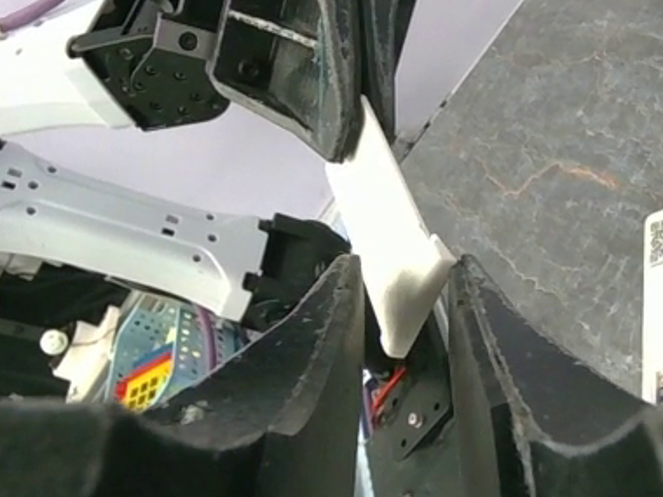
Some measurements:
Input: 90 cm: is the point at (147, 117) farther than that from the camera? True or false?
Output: False
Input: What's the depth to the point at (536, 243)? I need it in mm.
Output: 524
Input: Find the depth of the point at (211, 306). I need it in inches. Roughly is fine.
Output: 21
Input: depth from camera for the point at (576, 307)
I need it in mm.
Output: 463
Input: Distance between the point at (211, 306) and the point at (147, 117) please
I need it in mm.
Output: 191
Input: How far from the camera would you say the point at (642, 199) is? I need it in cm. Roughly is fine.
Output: 45
